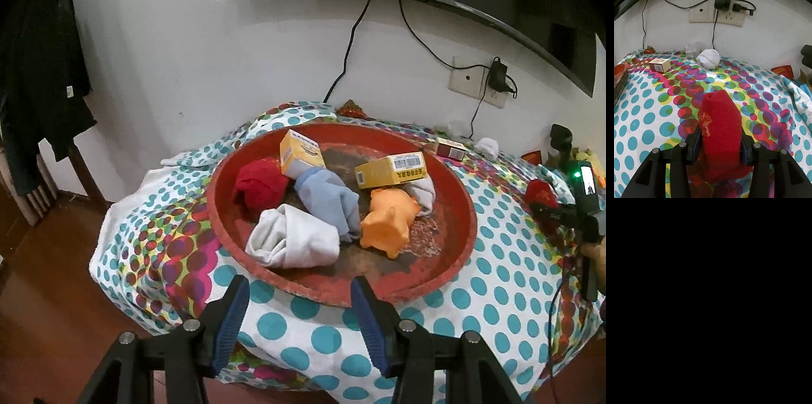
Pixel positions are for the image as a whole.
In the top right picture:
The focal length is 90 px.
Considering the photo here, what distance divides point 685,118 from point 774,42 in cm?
30.3

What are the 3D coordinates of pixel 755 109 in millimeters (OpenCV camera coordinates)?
(75, 17, 153)

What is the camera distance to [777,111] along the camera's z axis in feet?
0.495

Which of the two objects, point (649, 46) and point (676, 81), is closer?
point (676, 81)

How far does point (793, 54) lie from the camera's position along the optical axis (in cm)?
19.0

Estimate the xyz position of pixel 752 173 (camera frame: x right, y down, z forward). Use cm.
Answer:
(4.7, 9.3, 8.3)

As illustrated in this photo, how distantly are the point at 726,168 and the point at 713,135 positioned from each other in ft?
0.122

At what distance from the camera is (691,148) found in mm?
70

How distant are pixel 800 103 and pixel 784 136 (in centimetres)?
10.8

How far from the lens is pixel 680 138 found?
0.114 m

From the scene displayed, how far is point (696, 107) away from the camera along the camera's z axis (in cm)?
14.9

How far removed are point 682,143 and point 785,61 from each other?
0.342 meters

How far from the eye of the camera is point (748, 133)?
0.122 metres

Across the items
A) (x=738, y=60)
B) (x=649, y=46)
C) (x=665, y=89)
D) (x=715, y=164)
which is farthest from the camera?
(x=649, y=46)

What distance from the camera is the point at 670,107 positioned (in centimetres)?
14.6

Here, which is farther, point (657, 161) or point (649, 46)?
point (649, 46)

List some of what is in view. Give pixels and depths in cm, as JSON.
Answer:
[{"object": "polka-dot cloth", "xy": [643, 106], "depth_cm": 14.2}]

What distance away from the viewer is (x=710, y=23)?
216 mm
